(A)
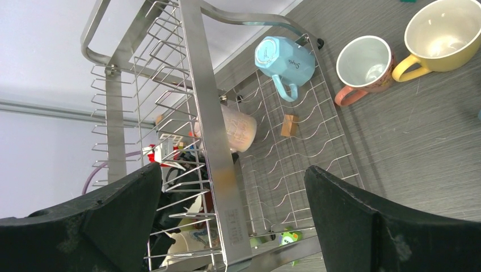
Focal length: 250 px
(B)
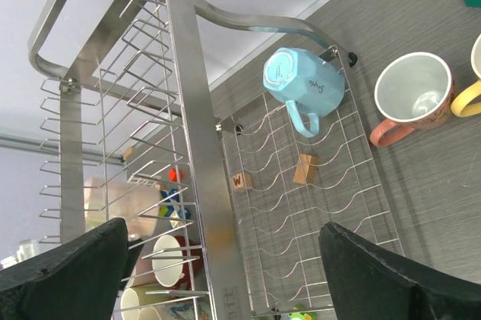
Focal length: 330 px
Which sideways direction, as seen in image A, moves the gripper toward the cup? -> right
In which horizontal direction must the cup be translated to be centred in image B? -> left
